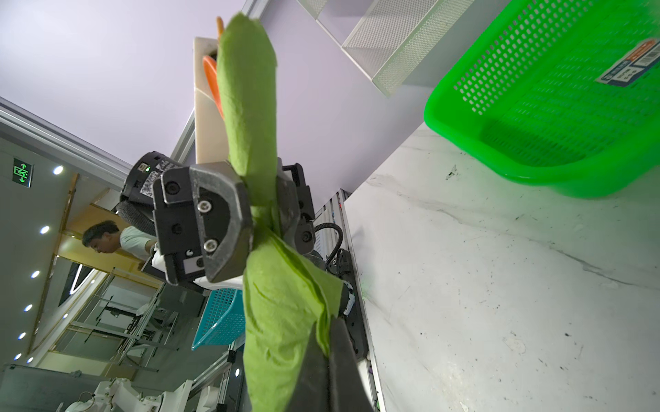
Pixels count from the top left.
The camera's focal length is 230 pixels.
Operator: At what distance from the camera does the surface at [239, 112] appear?
Robot: 9.3 cm
Operator: closer one? the surface at [501, 398] / the surface at [448, 238]
Robot: the surface at [501, 398]
Operator: Would you say the surface at [475, 396] is behind the surface at [76, 97], depth-wise, from the camera's view?
Robot: no
Operator: Please tell me whether the surface at [495, 43] or the surface at [179, 36] is farther from the camera.
Robot: the surface at [179, 36]
Operator: how far between the surface at [495, 43] and the surface at [475, 396]
Robot: 42.9 cm
